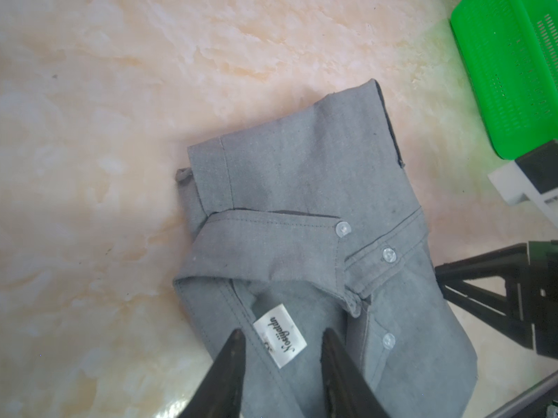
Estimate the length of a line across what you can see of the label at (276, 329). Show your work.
True span ~ 3.4 cm
Opposite edges: (266, 312), (294, 357)
Apparent span = sqrt((294 - 266)**2 + (357 - 312)**2) = 53 px
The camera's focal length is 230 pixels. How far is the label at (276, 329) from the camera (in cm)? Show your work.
Distance from the camera = focal length * true span / apparent span = 230 * 3.4 / 53 = 14.8 cm
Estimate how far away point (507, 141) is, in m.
0.405
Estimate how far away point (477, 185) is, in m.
0.377
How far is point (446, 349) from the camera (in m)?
0.190
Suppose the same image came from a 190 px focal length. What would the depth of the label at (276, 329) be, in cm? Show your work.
Distance from the camera = focal length * true span / apparent span = 190 * 3.4 / 53 = 12.2 cm
